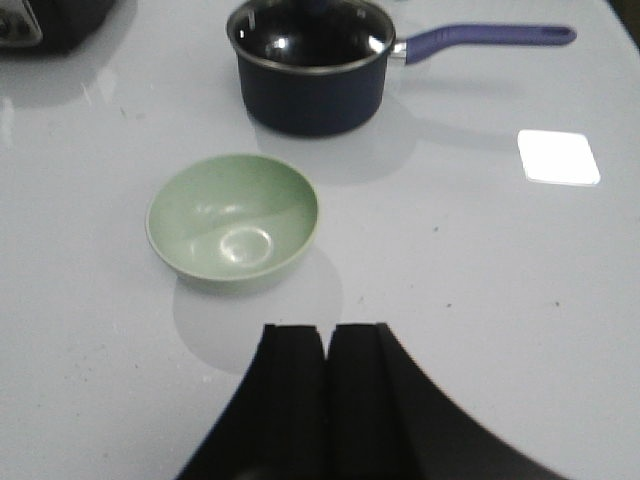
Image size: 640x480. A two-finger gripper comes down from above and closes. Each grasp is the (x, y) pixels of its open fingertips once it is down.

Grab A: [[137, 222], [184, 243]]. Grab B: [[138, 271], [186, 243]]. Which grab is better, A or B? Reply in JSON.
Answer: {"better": "B", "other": "off_balance"}

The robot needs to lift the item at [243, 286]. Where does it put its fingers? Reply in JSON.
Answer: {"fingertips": [[263, 211], [326, 187]]}

